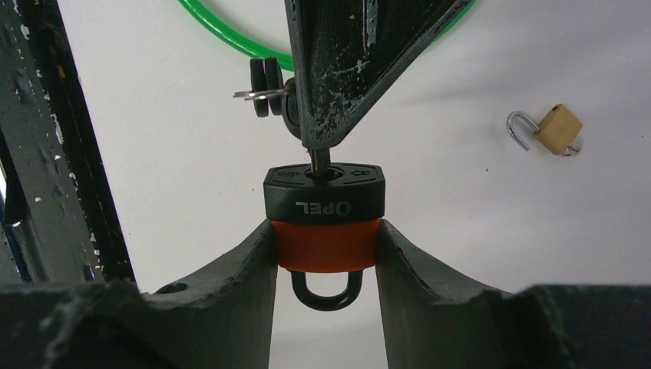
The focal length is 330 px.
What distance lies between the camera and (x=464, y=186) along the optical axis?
315mm

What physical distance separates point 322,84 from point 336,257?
0.215ft

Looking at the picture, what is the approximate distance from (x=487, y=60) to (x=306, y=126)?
0.258 metres

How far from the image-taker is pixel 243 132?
28.1 centimetres

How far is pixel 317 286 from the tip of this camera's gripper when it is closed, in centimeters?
18.0

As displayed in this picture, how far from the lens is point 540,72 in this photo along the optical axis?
0.307 m

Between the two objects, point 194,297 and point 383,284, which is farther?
point 383,284

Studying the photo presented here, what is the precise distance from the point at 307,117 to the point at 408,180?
215mm

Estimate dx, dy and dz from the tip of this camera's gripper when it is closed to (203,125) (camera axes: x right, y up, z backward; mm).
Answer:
(-104, 67, -126)

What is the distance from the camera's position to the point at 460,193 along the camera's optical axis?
0.316m

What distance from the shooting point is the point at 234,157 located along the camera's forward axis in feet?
0.929

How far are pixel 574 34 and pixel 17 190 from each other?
50.2 cm

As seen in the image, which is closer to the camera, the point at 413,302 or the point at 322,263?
the point at 413,302

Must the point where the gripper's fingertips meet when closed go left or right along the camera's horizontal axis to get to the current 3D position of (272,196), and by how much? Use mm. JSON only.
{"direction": "left", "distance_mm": 20}

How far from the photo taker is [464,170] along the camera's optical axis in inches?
12.30

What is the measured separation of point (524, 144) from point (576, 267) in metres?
0.158

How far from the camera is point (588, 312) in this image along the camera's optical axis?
0.107ft

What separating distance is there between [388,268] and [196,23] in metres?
0.253

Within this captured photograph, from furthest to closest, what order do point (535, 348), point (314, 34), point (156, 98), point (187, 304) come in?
point (156, 98), point (314, 34), point (187, 304), point (535, 348)

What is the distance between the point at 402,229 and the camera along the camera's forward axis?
12.37 inches

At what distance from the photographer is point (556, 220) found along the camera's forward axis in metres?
0.335

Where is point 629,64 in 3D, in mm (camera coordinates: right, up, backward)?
(292, 117, -318)

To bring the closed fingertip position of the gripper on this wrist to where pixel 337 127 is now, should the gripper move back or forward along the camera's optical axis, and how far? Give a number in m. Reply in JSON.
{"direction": "back", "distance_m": 0.039}

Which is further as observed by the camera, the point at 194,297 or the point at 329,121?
the point at 329,121

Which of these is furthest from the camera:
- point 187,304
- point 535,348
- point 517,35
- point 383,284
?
point 517,35

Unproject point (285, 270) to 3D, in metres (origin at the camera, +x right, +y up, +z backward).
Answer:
(-0.040, -0.079, -0.305)

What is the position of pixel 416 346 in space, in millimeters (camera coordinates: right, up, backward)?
(20, -37, -76)
